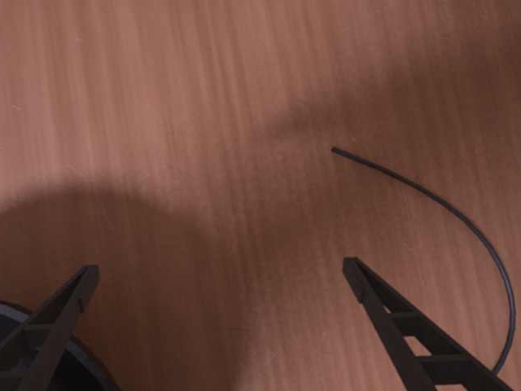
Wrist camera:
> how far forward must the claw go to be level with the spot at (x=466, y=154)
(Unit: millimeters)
144
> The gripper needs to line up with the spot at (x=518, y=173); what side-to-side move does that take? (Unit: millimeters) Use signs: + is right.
204
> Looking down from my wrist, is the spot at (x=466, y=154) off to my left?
No.
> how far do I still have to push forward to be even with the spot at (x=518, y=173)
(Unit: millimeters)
144
